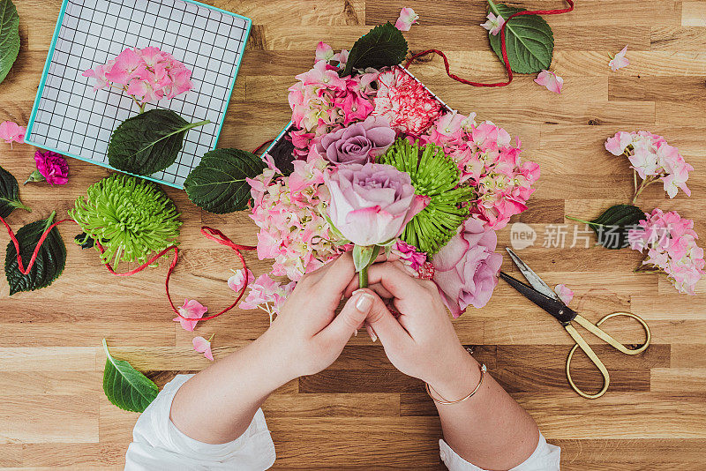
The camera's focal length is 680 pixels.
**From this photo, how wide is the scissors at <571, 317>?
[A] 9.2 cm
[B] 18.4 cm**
[A] 9.2 cm

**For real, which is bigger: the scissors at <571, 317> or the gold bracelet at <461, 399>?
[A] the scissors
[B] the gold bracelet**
[A] the scissors

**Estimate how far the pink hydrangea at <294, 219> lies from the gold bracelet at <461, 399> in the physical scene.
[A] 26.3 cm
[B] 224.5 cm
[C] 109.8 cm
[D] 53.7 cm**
[A] 26.3 cm

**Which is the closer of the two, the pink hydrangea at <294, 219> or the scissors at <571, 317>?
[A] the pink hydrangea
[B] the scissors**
[A] the pink hydrangea

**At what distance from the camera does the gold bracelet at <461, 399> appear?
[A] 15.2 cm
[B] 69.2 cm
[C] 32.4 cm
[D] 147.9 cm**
[B] 69.2 cm

